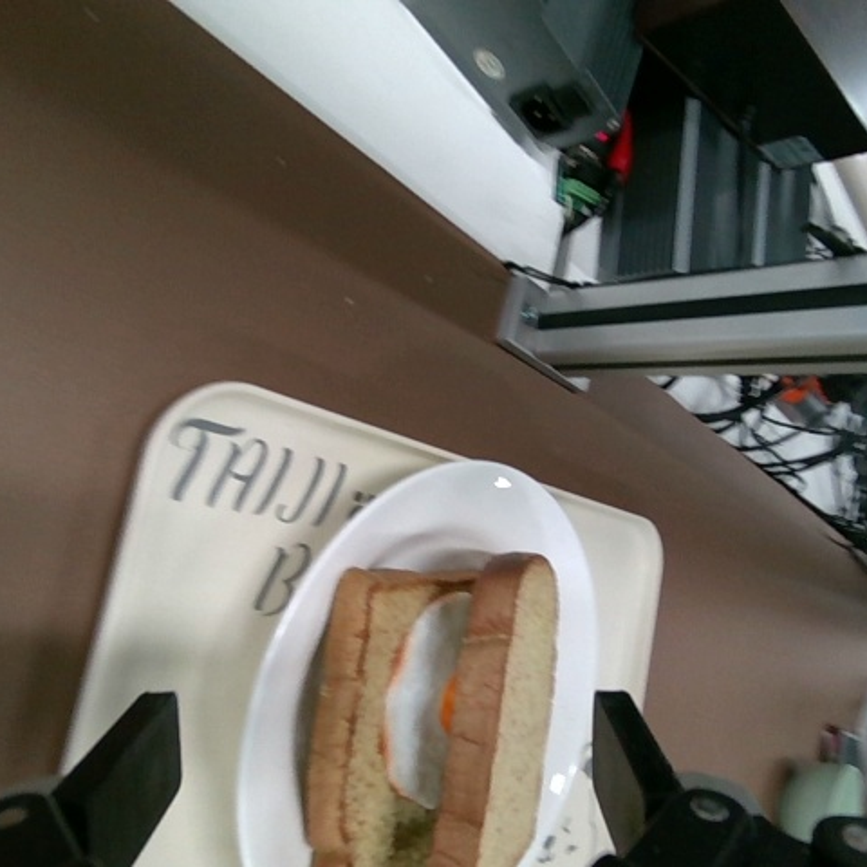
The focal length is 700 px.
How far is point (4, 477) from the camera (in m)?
0.214
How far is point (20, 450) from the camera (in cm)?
21.7
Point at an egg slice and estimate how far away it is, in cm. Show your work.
Location: (416, 739)
Endpoints: (405, 795), (436, 601)
Size in pixels = sqrt((436 - 405)^2 + (795 - 601)^2) = 196 px
Physical size: about 8.1 cm
Depth = focal length * physical size / size in pixels = 700 * 8.1 / 196 = 28.9 cm
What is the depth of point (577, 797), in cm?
44.4
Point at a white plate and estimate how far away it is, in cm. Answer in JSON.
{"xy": [452, 515], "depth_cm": 33.9}
